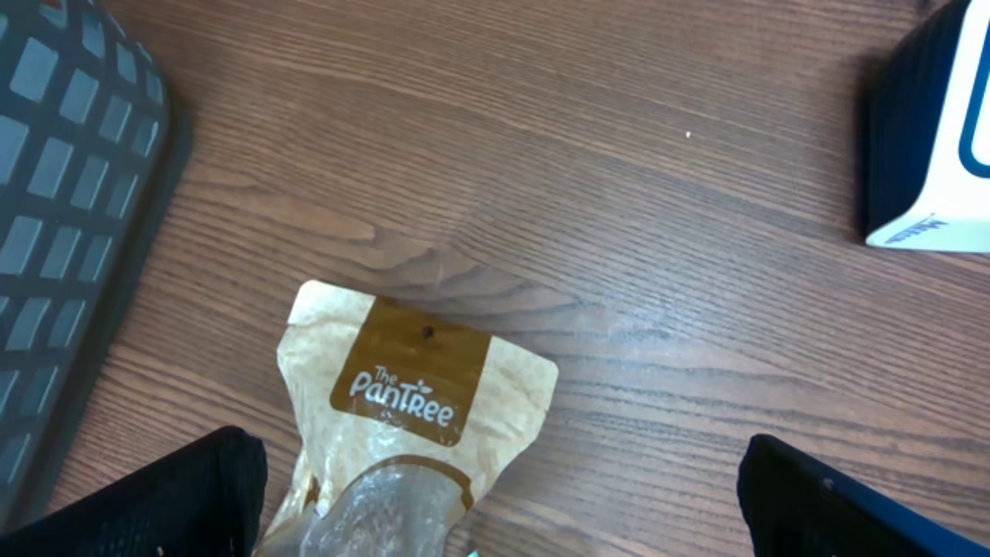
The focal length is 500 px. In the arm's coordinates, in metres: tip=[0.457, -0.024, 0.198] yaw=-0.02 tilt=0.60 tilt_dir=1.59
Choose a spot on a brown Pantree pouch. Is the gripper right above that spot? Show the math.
Brown Pantree pouch: at (421, 395)
Spot straight below the gripper: (503, 391)
Offset right in the picture ≈ -0.040 m
Offset up in the picture ≈ -0.001 m
Picture right, in the arm's axes = (cos(yaw), sin(yaw)) = (cos(-0.02), sin(-0.02)) = (1.000, -0.020)
Picture up, in the arm's axes = (-sin(yaw), cos(yaw)) = (0.020, 1.000)
Move = offset right × picture right + offset up × picture up = -0.040 × (1.000, -0.020) + (-0.001) × (0.020, 1.000) = (-0.040, 0.000) m
Goal = tip + move = (0.457, -0.024) + (-0.040, 0.000) = (0.417, -0.024) m
Distance to move = √((-0.040)² + 0.000²) = 0.040 m
Lined up (within 0.02 m)? 0.040 ≥ 0.02, so no
